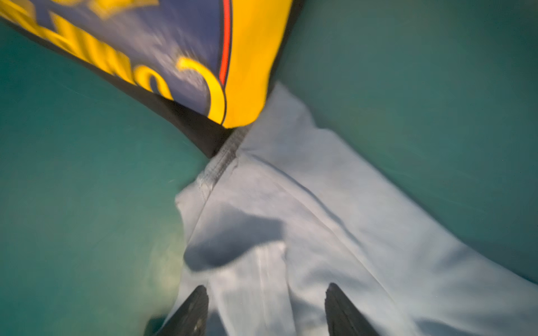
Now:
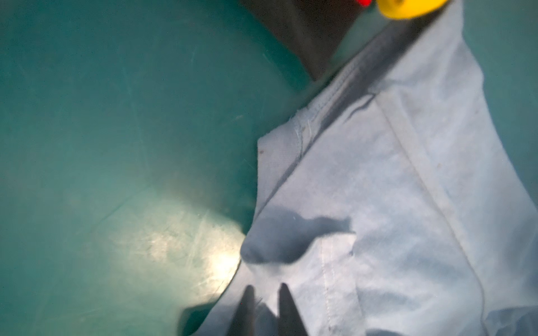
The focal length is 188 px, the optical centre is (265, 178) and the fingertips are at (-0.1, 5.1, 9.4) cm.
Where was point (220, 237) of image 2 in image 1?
[165, 263]
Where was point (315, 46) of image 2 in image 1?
[201, 138]
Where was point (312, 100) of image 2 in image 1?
[206, 166]
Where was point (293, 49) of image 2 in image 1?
[190, 140]
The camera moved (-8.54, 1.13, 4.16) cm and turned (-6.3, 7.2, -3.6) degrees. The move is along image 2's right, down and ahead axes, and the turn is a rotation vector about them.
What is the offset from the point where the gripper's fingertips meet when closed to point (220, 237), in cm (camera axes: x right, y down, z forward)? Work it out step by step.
In image 1: (165, 263)
Lens distortion: small
With the camera's turn undone = (165, 263) rotated by (6.3, -7.2, 3.6) degrees = (133, 238)
Shift in x = 133 - 220 = -87 px
Pixels from centre = 133 - 265 = -132 px
Depth = (focal length × move right - pixels from centre × move ahead) / shift = (188 × (-8.54) - (-132) × 4.16) / (-87) = (-1605.52 - (-549.12)) / (-87) = -1056.4 / (-87) = 12.1 cm
Right of the camera ≈ -3.0 cm
Down from the camera ≈ 3.5 cm
Offset = (right, down, depth) - fingertips = (-3.0, 3.5, 12.1) - (-0.1, 5.1, 9.4) = (-2.9, -1.6, 2.7) cm
Between the fingers? no
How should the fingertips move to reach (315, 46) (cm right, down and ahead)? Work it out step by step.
In image 1: (201, 138)
Lens distortion: small
With the camera's turn undone = (201, 138) rotated by (6.3, -7.2, 3.6) degrees = (174, 108)
Shift in x = 174 - 315 = -141 px
Pixels from centre = 174 - 265 = -91 px
Depth = (focal length × move right - pixels from centre × move ahead) / shift = (188 × (-8.54) - (-91) × 4.16) / (-141) = (-1605.52 - (-378.56)) / (-141) = -1226.96 / (-141) = 8.7 cm
Right of the camera ≈ 2.3 cm
Down from the camera ≈ -5.8 cm
Offset = (right, down, depth) - fingertips = (2.3, -5.8, 8.7) - (-0.1, 5.1, 9.4) = (2.4, -10.9, -0.7) cm
Between the fingers? no
